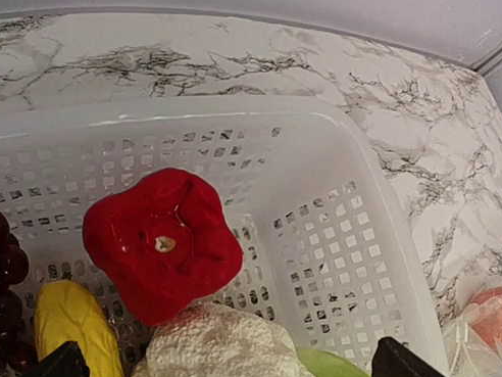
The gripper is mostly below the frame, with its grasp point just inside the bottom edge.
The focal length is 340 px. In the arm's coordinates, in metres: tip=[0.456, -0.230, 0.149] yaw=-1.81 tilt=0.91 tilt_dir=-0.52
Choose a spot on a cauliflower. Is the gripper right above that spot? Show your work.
Cauliflower: at (220, 364)
Where the gripper would land: (180, 351)
Gap right in the picture: about 0.019 m
Gap up in the picture: about -0.006 m
Picture right, in the arm's axes = (cos(yaw), sin(yaw)) = (cos(-1.81), sin(-1.81)) = (-0.237, -0.972)
Picture up, in the arm's axes = (-sin(yaw), cos(yaw)) = (0.972, -0.237)
Move = gap right * picture right + gap up * picture up = 0.019 * (-0.237, -0.972) + (-0.006) * (0.972, -0.237) = (-0.010, -0.017) m
Goal = tip + move = (0.456, -0.230) + (-0.010, -0.017) = (0.446, -0.247) m
Distance to move = sqrt((-0.010)^2 + (-0.017)^2) = 0.01972 m
Lined up (within 0.02 m)? 0.01972 < 0.02, so yes
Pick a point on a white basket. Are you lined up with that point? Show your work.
White basket: at (332, 272)
Where the gripper would land: (180, 351)
Gap right in the picture: about 0.102 m
Gap up in the picture: about 0.046 m
Picture right, in the arm's axes = (cos(yaw), sin(yaw)) = (cos(-1.81), sin(-1.81)) = (-0.237, -0.972)
Picture up, in the arm's axes = (-sin(yaw), cos(yaw)) = (0.972, -0.237)
Move = gap right * picture right + gap up * picture up = 0.102 * (-0.237, -0.972) + 0.046 * (0.972, -0.237) = (0.021, -0.110) m
Goal = tip + move = (0.456, -0.230) + (0.021, -0.110) = (0.477, -0.340) m
Distance to move = sqrt(0.021^2 + (-0.110)^2) = 0.112 m
Lined up (within 0.02 m)? 0.112 >= 0.02, so no
